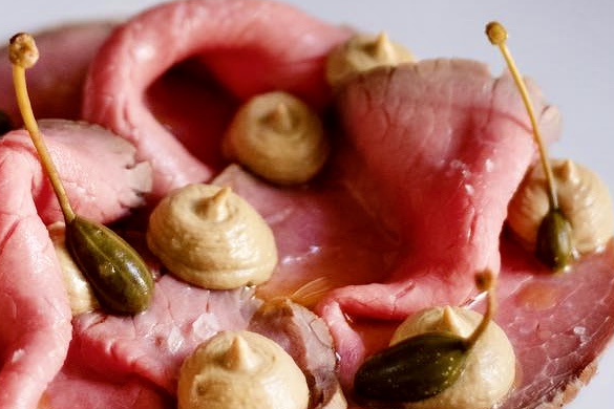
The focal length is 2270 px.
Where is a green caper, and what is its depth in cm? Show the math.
Position in the image: (553, 220)
Endpoints: (496, 22), (566, 268)
Apparent size = sqrt((566 - 496)^2 + (268 - 22)^2) = 256 px
Real size: about 4.9 cm
Distance = focal length * real size / apparent size = 2270 * 4.9 / 256 = 43.4 cm
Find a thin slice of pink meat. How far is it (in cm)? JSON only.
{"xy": [12, 339], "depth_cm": 41.1}
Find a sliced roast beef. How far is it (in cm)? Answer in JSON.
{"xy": [319, 297], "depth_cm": 43.2}
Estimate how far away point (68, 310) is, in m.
0.41
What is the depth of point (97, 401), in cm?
41.3
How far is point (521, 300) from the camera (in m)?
0.43
